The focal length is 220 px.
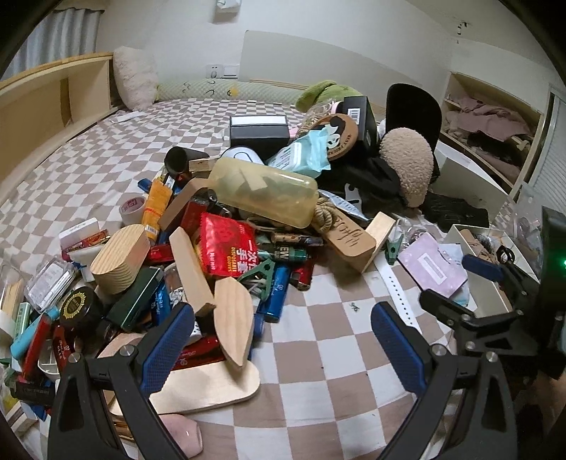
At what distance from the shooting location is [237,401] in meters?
0.126

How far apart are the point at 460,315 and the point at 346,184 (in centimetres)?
25.6

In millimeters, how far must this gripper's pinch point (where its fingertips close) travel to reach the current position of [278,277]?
89

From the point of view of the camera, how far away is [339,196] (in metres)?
0.308

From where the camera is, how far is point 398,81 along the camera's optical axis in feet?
3.065

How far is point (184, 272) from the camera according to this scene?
0.171 metres

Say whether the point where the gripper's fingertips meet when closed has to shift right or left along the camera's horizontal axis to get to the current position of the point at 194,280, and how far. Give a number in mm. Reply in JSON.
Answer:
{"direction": "left", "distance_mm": 69}

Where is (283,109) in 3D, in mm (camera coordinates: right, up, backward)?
(10, 571, -808)

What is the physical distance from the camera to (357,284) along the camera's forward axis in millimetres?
231

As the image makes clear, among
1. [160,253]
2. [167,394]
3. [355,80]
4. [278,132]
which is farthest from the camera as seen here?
[355,80]

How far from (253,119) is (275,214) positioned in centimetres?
18.7

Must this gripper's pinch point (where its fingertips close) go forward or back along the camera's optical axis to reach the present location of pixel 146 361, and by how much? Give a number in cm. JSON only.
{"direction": "back", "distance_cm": 7.0}

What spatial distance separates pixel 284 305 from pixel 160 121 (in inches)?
27.15

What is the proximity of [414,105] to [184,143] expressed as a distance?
0.520 m

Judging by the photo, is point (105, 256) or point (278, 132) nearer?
point (105, 256)

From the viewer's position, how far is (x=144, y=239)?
0.194 metres

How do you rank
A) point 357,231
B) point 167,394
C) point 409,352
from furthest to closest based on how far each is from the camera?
1. point 357,231
2. point 167,394
3. point 409,352

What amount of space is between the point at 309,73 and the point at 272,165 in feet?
3.268

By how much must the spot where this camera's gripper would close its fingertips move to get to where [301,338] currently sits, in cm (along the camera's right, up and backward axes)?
(1.9, -5.0, -4.9)

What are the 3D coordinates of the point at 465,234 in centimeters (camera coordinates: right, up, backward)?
(31.6, 1.5, -27.3)

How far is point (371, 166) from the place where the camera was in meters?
0.328

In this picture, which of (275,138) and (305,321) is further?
(275,138)

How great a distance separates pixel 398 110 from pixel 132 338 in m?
0.501

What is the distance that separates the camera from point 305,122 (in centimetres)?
37.4

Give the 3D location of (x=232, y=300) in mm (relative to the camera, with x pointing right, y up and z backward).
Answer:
(-38, -46, -164)

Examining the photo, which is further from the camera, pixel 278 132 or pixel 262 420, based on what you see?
pixel 278 132

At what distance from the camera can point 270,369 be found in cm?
15.5
